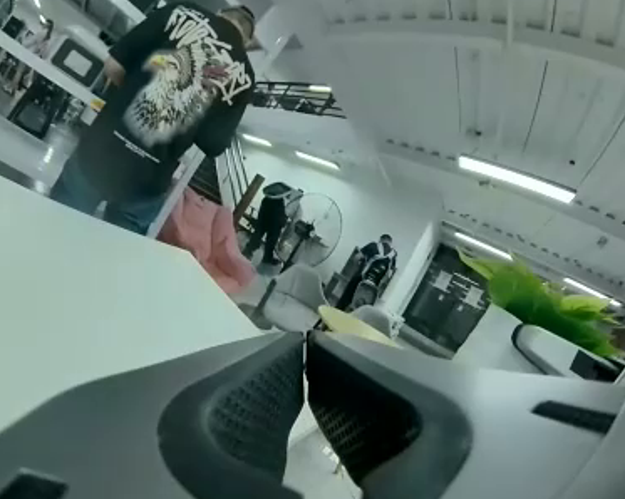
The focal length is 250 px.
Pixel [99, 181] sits 26.7 inches from the camera.
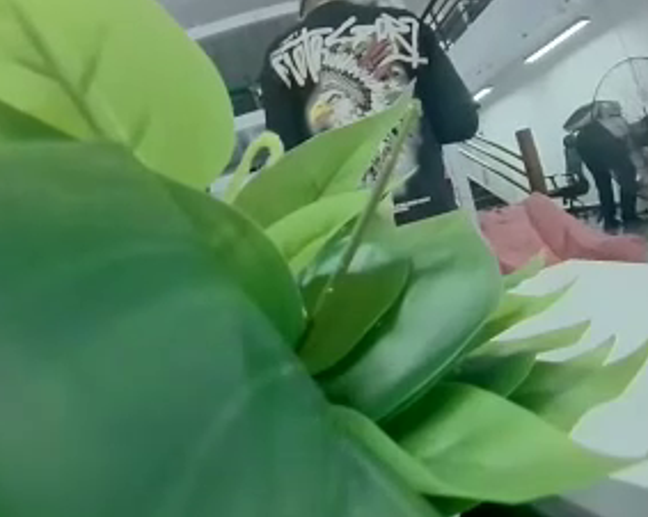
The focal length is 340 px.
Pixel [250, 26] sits 50.6 inches from the camera.
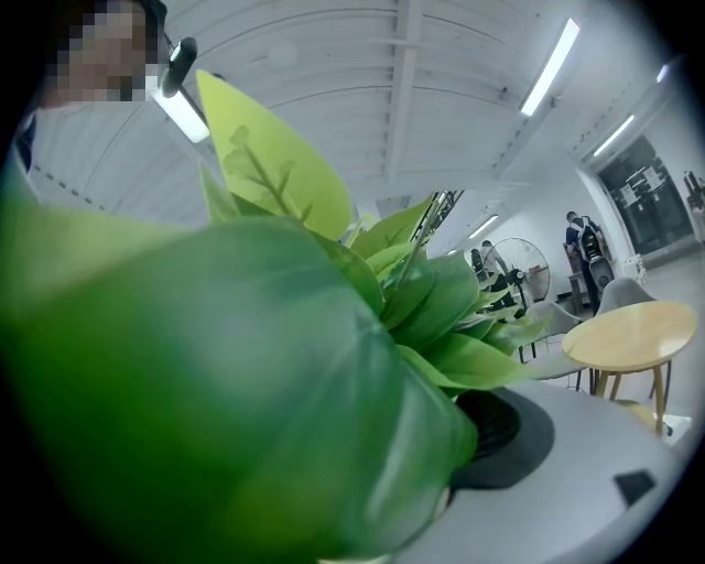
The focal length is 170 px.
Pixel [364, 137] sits 61.8 inches from the camera.
